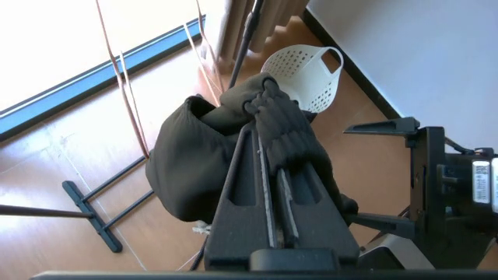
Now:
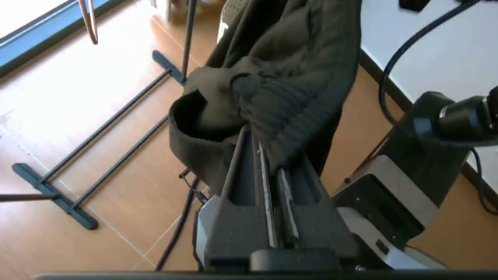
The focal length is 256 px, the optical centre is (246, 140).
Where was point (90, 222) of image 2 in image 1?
[116, 245]
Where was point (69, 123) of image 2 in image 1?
[115, 150]
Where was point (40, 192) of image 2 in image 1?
[80, 210]
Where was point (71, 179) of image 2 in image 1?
[107, 201]
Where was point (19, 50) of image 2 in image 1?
[89, 85]
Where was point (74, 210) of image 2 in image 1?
[104, 231]
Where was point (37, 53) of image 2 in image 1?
[102, 88]
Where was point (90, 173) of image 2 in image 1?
[124, 198]
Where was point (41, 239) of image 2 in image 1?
[71, 254]
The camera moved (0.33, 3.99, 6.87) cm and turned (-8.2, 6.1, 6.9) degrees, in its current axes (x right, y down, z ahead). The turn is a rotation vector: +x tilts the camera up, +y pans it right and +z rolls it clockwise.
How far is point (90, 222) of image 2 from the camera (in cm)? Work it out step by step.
Same point in image 1: (116, 245)
Lens distortion: small
With the camera's turn undone = (116, 245) rotated by (8.2, -6.1, -6.9) degrees = (100, 225)
Shift in x = 100 - 90 = 10 px
Pixels from centre = 100 - 246 = -146 px
Depth = (focal length * move right - pixels from centre * move ahead) / shift = (256 * 0.33 - (-146) * 6.87) / 10 = (84.48 - (-1003.02)) / 10 = 1087.5 / 10 = 108.8 cm
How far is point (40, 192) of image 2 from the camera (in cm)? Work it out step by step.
Same point in image 1: (80, 210)
Lens distortion: small
With the camera's turn undone = (80, 210) rotated by (8.2, -6.1, -6.9) degrees = (53, 197)
Shift in x = 53 - 40 = 13 px
Pixels from centre = 53 - 246 = -193 px
Depth = (focal length * move right - pixels from centre * move ahead) / shift = (256 * 0.33 - (-193) * 6.87) / 13 = (84.48 - (-1325.91)) / 13 = 1410.39 / 13 = 108.5 cm
